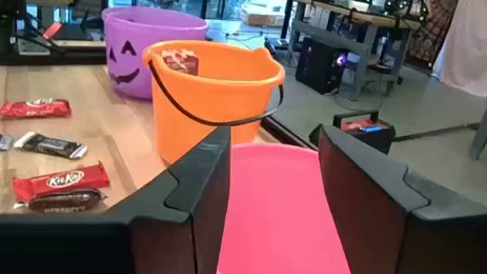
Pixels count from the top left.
Q1. What's the fingertip-to-target distance if the target is the pink bucket at (279, 216) in centimetres? Digits only.
A1. 18.5

